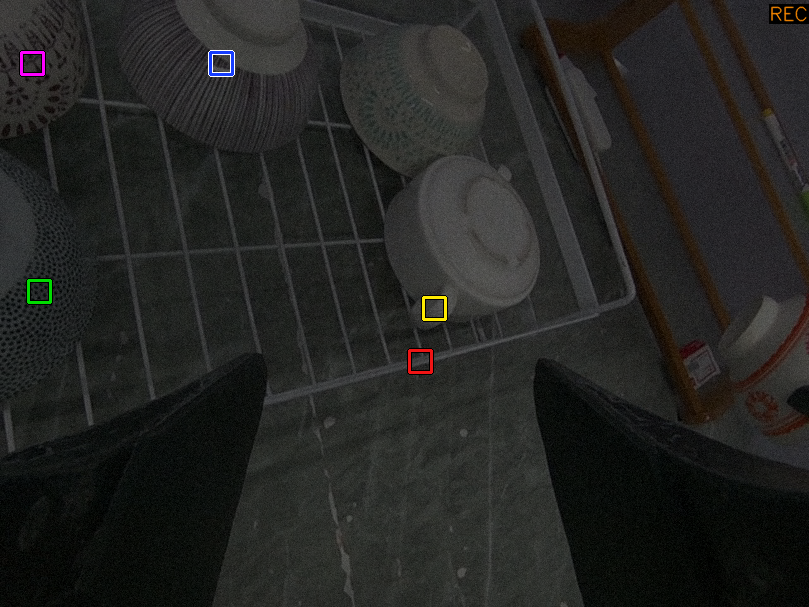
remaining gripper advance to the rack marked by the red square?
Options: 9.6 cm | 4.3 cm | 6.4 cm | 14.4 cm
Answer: 9.6 cm
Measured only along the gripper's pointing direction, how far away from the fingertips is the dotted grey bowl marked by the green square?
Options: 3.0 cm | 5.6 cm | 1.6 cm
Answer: 3.0 cm
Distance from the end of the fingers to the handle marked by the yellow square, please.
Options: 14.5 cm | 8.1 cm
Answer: 14.5 cm
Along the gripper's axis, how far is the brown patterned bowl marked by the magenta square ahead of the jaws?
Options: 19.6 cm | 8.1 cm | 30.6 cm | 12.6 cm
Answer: 12.6 cm
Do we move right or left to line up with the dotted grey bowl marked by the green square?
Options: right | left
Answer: left
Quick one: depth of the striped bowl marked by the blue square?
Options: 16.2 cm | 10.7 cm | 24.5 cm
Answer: 24.5 cm
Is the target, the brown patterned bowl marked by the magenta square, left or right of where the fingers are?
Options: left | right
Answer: left
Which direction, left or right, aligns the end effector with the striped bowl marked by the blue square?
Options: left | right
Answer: left
